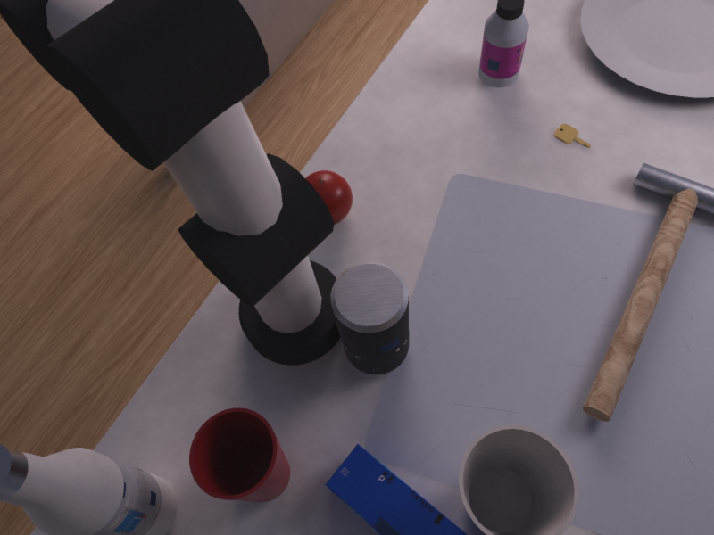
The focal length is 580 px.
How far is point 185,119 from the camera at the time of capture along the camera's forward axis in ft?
1.051

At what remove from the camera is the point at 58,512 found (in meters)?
0.387

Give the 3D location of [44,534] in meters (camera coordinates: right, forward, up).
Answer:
(-0.288, 0.538, -0.246)

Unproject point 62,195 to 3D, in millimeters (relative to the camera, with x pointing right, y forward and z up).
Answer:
(-871, 1725, 212)

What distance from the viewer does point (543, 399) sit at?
21.95 inches

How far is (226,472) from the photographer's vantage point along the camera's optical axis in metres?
0.509

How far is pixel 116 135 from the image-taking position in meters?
0.350

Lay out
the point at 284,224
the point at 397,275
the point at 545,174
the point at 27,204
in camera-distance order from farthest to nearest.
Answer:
1. the point at 27,204
2. the point at 545,174
3. the point at 397,275
4. the point at 284,224

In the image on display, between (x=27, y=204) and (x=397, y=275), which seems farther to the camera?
(x=27, y=204)

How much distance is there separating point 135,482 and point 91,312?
46.96 inches

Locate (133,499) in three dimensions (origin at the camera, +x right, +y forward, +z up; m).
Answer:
(-0.174, 0.453, -0.181)

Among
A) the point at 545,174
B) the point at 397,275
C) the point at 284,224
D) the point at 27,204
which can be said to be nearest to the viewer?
the point at 284,224

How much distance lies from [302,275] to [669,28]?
0.618 m

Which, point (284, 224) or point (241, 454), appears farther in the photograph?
point (241, 454)

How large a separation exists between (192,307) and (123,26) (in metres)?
1.276

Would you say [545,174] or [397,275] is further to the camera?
[545,174]

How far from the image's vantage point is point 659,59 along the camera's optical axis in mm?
741

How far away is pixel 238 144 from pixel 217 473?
28.0cm

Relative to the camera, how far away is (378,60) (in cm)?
187.8

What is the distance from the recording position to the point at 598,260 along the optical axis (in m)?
0.621

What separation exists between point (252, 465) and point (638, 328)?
1.275ft

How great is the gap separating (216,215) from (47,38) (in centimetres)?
20.4

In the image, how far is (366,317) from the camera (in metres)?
0.480
